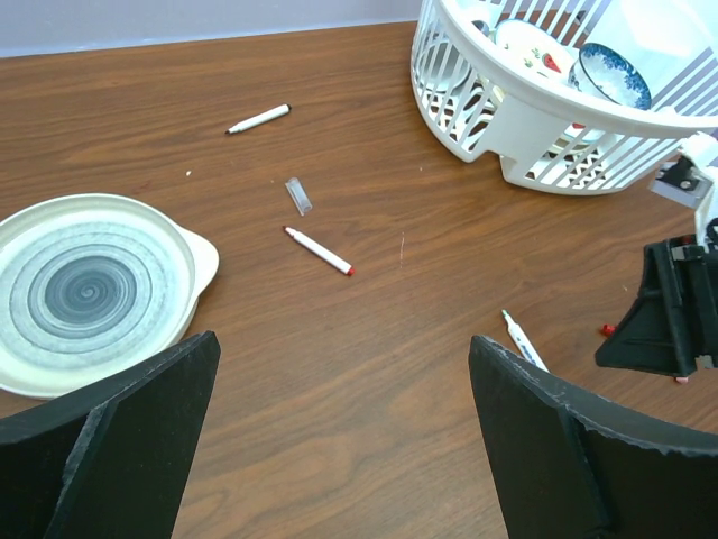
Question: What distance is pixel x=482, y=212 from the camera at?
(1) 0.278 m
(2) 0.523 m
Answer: 2

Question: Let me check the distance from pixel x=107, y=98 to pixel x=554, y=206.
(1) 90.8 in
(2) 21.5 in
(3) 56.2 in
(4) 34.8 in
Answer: 2

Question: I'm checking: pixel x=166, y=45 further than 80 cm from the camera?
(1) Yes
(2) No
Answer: 2

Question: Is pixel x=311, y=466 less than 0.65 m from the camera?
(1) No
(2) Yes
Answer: 2

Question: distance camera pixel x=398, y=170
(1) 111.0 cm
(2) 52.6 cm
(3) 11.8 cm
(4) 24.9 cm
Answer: 2

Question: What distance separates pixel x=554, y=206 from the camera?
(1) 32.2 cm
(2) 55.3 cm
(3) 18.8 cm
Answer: 2

